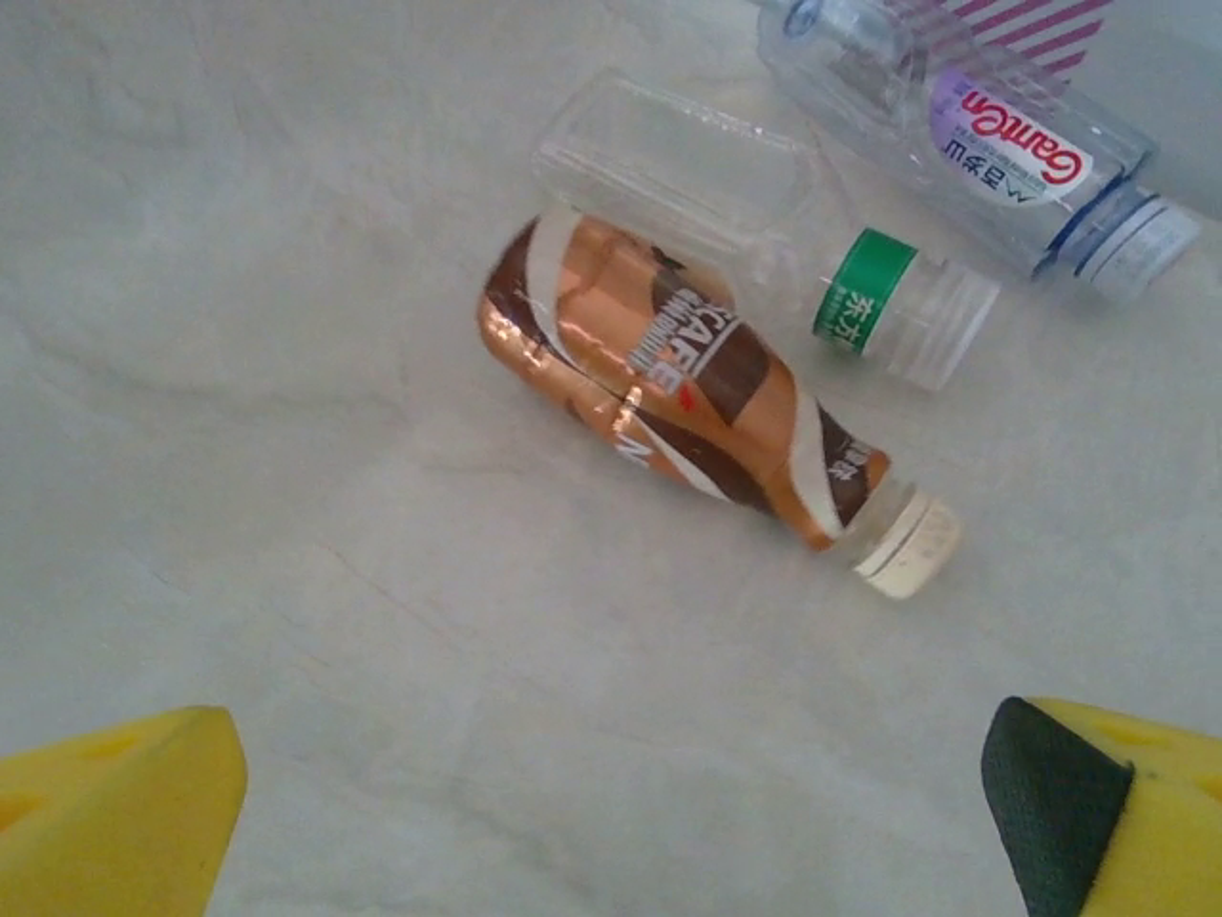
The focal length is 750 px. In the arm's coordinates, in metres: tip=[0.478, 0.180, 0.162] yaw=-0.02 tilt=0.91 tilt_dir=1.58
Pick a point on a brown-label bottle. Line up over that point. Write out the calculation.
Brown-label bottle: at (697, 392)
Spot straight below the gripper: (635, 793)
Gap right in the picture ≈ 0.022 m
Gap up in the picture ≈ 0.105 m
Picture right, in the arm's axes = (cos(yaw), sin(yaw)) = (cos(-0.02), sin(-0.02)) = (1.000, -0.020)
Picture up, in the arm's axes = (-sin(yaw), cos(yaw)) = (0.020, 1.000)
Move = gap right × picture right + gap up × picture up = 0.022 × (1.000, -0.020) + 0.105 × (0.020, 1.000) = (0.024, 0.105) m
Goal = tip + move = (0.478, 0.180) + (0.024, 0.105) = (0.502, 0.285) m
Length of the move = √(0.024² + 0.105²) = 0.108 m
Already lined up (within 0.02 m)? 0.108 ≥ 0.02, so no
